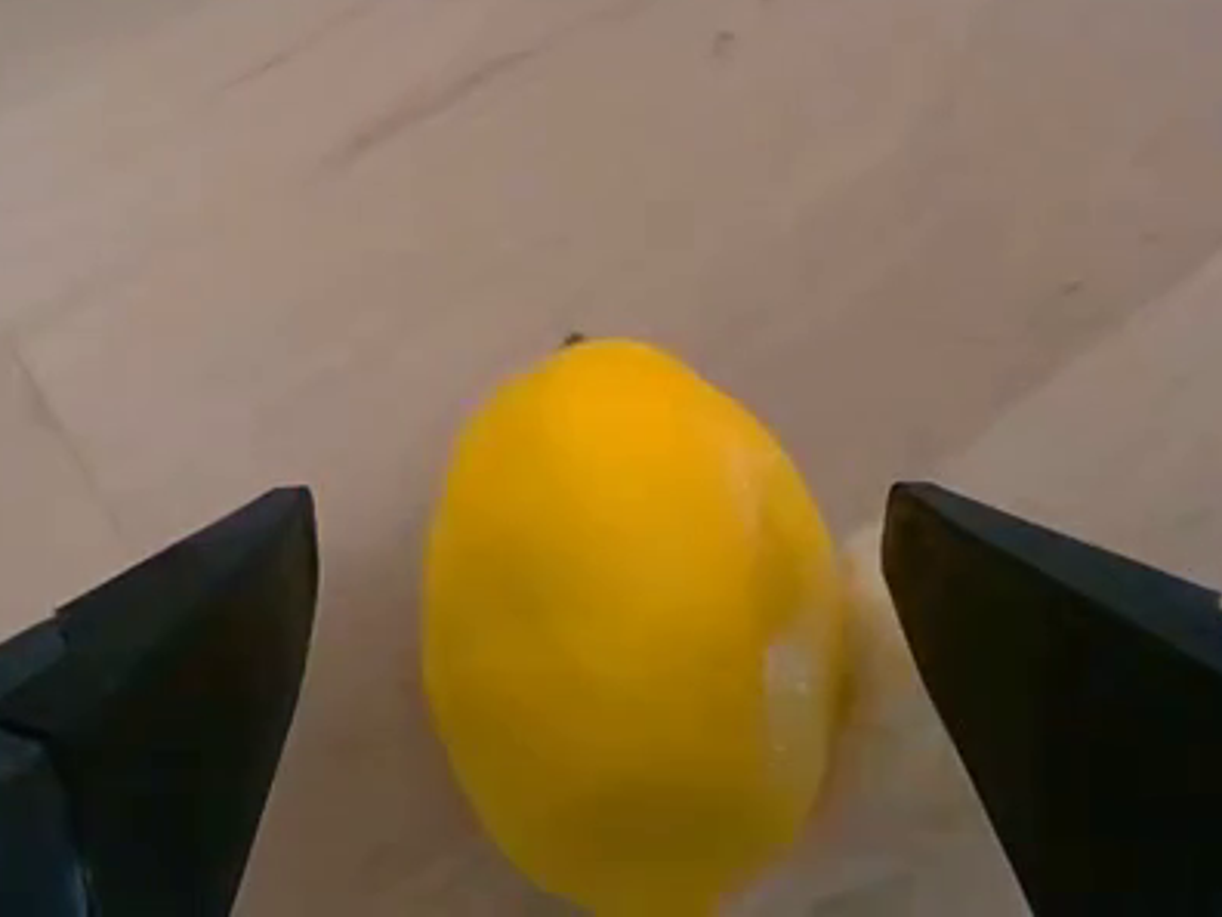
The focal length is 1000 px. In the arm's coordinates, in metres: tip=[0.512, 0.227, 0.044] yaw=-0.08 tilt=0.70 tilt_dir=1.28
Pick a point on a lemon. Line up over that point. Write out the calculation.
Lemon: at (637, 615)
Spot straight below the gripper: (597, 546)
Gap right in the picture ≈ 0.002 m
Gap up in the picture ≈ -0.008 m
Picture right, in the arm's axes = (cos(yaw), sin(yaw)) = (cos(-0.08), sin(-0.08)) = (0.997, -0.080)
Picture up, in the arm's axes = (-sin(yaw), cos(yaw)) = (0.080, 0.997)
Move = gap right * picture right + gap up * picture up = 0.002 * (0.997, -0.080) + (-0.008) * (0.080, 0.997) = (0.001, -0.008) m
New position = tip + move = (0.512, 0.227) + (0.001, -0.008) = (0.513, 0.219) m
Length of the move = sqrt(0.001^2 + (-0.008)^2) = 0.008 m
Lined up already (within 0.02 m)? 0.008 < 0.02, so yes
